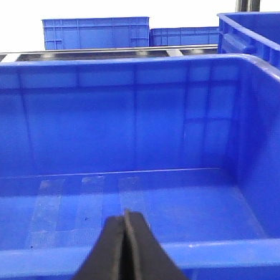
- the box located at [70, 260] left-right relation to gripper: left
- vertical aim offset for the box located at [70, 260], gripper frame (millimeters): down by 21
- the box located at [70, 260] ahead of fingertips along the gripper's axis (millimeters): 17
